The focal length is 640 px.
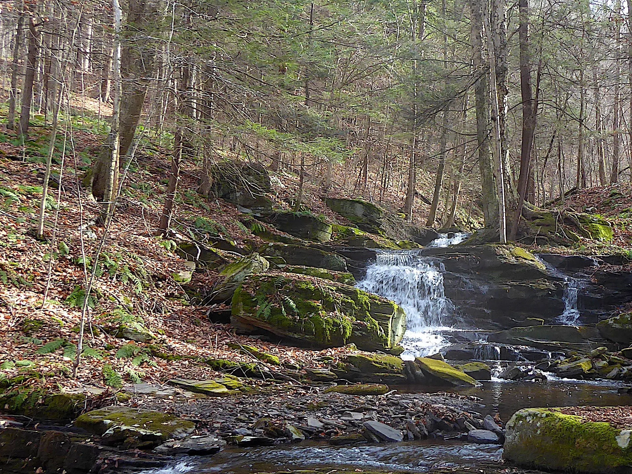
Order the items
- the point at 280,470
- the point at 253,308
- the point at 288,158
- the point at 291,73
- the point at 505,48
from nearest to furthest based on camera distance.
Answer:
the point at 280,470 → the point at 253,308 → the point at 505,48 → the point at 291,73 → the point at 288,158

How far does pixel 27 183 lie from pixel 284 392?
7594 millimetres

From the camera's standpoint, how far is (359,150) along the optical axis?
22.4m

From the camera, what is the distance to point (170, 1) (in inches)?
452

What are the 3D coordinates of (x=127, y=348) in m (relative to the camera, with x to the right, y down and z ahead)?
(-2.67, 1.68, 10.15)

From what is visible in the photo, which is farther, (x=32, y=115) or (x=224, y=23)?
(x=32, y=115)

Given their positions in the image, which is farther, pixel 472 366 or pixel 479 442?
pixel 472 366

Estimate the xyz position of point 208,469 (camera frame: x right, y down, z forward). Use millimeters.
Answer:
(-971, 2206, 6269)

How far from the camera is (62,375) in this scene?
8.96m

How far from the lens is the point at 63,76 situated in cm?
997

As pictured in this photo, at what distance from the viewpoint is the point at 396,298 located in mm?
15953

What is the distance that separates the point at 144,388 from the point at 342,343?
4.37 meters

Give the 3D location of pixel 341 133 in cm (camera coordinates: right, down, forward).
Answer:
(88, -304, 1930)

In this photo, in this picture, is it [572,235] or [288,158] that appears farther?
[288,158]

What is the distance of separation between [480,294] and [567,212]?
621cm

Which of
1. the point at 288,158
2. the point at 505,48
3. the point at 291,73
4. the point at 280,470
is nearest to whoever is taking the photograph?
the point at 280,470

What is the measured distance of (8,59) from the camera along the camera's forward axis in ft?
99.0

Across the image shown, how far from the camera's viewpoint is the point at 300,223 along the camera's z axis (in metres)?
18.8

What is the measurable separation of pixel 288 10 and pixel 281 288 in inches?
270

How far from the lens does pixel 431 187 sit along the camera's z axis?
3384 centimetres

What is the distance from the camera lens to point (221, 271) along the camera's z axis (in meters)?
14.6

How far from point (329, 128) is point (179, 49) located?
5212 millimetres

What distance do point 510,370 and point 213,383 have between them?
5.58 meters
